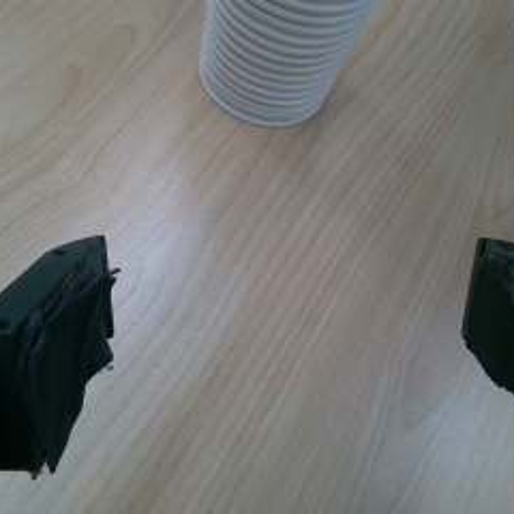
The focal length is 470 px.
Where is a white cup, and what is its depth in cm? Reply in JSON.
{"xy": [277, 43], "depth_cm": 19.4}
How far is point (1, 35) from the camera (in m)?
0.234
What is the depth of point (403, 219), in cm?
23.4
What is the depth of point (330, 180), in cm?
23.4
